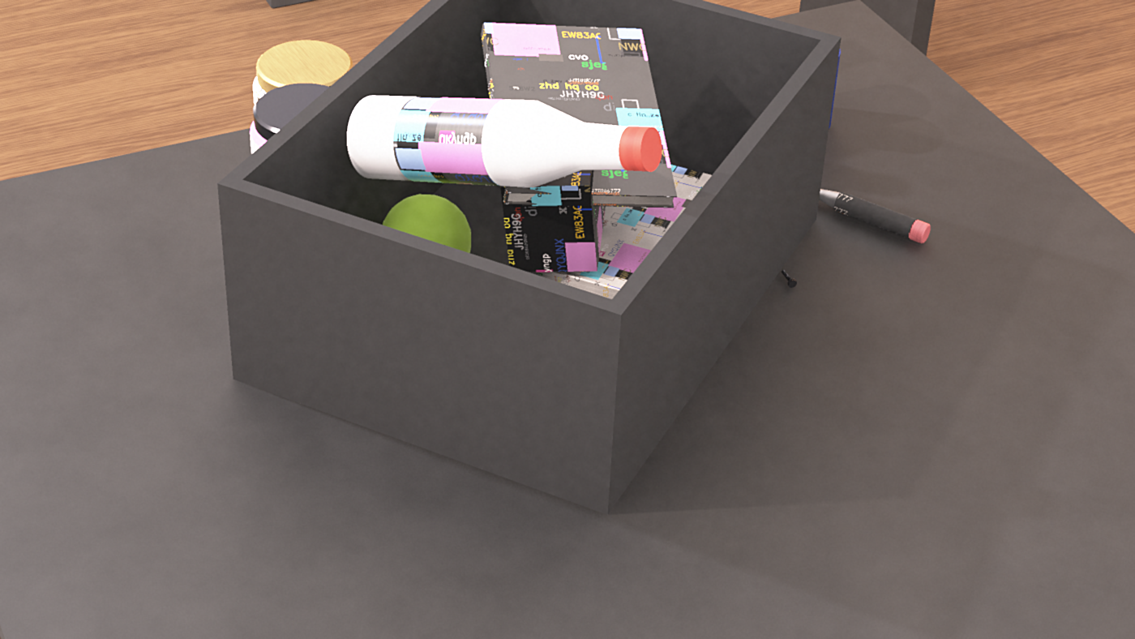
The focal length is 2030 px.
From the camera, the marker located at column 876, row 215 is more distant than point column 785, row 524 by 0.3 m.
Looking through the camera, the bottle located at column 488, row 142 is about 1.4 m away.
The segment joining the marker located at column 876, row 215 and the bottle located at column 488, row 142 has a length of 0.4 m.
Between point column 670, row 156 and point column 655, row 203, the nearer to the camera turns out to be point column 655, row 203.
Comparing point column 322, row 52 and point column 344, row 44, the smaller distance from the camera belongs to point column 322, row 52.
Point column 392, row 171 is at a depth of 1.4 m.
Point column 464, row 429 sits 1.4 m from the camera.
